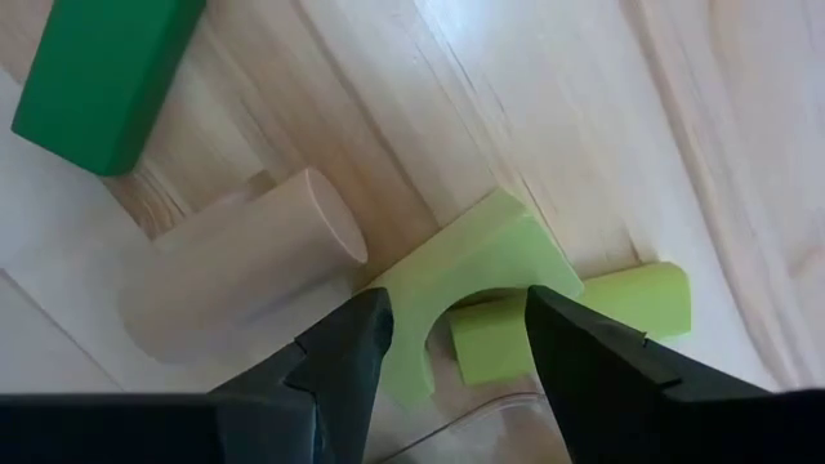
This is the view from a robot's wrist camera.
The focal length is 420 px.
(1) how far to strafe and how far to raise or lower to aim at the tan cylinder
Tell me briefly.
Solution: 59 mm left and 11 mm up.
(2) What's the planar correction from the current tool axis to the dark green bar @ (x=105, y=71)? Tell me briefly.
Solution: 89 mm left and 57 mm up should do it.
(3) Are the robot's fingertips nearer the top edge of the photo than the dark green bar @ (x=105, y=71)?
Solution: No.
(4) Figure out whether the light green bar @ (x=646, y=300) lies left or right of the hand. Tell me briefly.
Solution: Right, I think.
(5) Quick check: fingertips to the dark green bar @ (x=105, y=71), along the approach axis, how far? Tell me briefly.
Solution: Roughly 14 mm.
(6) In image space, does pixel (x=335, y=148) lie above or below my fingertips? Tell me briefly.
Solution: In the photo, pixel (x=335, y=148) is above the fingertips.
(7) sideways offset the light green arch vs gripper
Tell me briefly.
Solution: Just about 2 mm right.
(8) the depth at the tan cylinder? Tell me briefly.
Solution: It's about 107 mm away.
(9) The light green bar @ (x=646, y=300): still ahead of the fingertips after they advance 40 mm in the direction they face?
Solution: no
